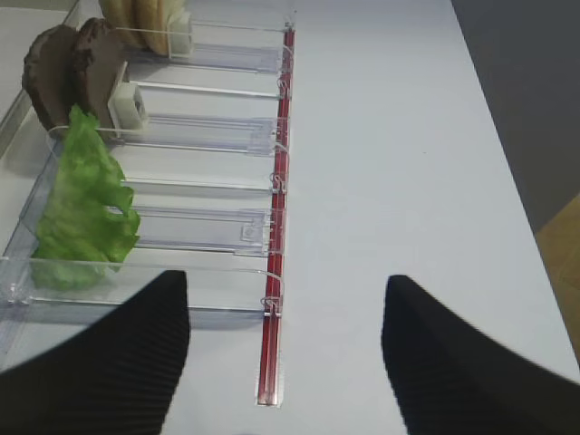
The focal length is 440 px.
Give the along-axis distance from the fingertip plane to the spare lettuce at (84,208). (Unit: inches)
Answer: 5.7 in
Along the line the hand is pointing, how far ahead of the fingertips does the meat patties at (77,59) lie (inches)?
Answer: 8.7 in
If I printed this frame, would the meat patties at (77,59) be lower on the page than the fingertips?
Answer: no
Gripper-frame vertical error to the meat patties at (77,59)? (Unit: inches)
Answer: 1.9 in up
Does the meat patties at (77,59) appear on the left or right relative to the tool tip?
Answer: left
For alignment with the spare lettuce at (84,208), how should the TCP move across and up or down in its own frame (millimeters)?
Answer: 124 mm left, then 33 mm down
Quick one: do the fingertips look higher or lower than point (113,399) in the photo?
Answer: higher
